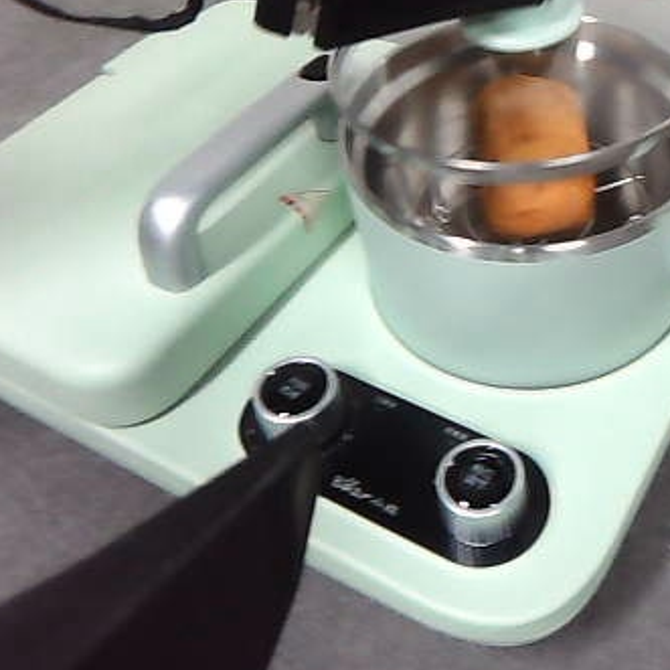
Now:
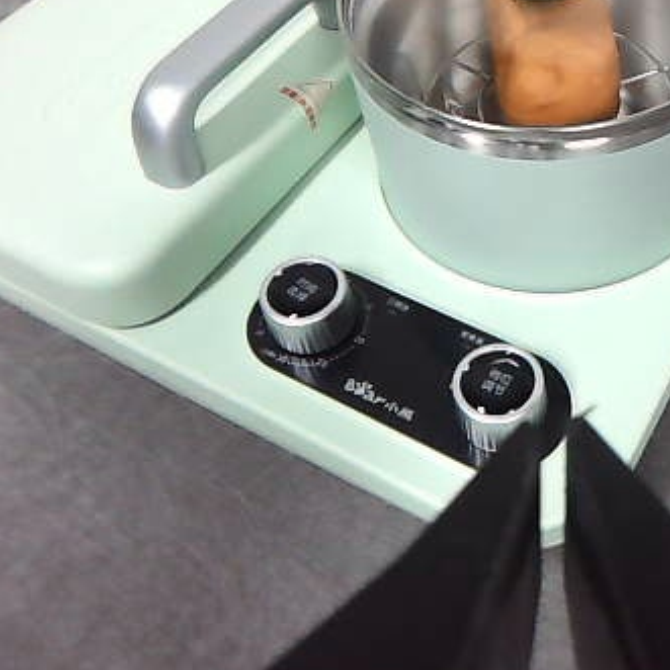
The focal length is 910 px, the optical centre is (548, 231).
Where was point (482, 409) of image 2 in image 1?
[465, 504]
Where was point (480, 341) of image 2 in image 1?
[464, 436]
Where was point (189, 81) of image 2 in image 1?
[194, 190]
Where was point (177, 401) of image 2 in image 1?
[166, 499]
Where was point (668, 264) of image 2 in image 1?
[644, 361]
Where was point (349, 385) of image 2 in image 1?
[336, 482]
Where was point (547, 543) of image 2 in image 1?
[530, 636]
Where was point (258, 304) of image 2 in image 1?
[250, 403]
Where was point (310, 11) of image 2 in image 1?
[309, 125]
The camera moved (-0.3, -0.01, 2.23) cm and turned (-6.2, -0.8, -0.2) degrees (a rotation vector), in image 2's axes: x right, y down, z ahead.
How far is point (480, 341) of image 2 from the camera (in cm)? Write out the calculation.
Match in image 1: (464, 436)
Lens distortion: small
Without the rotation = (464, 436) rotated by (6.2, 0.8, 0.2) degrees = (478, 334)
Disparity in y = 334 - 341 = -7 px, too small to triangulate
Depth by eye ~ 34.8 cm
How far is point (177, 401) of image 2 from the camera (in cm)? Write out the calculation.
Match in image 1: (166, 499)
Lens distortion: small
Without the rotation = (166, 499) rotated by (6.2, 0.8, 0.2) degrees = (190, 392)
Disparity in x = 190 - 177 = 13 px
Pixels from centre = 190 - 548 = -358 px
Depth = (focal length * move right - pixels from centre * move ahead) / disparity = (910 * (-0.3) - (-358) * 2.23) / 13 = (-273 - (-798.34)) / 13 = 525.34 / 13 = 40.4 cm
